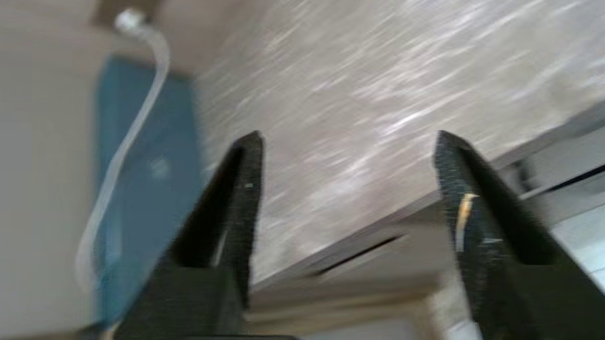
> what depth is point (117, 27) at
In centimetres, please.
82.0
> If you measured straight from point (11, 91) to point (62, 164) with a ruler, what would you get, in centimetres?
19.2
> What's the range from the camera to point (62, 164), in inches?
33.4
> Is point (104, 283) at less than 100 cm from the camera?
yes
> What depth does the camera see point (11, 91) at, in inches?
33.8
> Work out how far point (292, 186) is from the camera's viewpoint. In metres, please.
0.637
